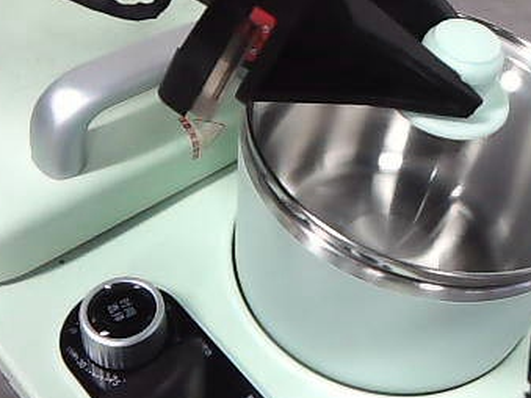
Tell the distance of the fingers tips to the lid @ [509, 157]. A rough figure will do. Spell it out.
Twenty-two centimetres.
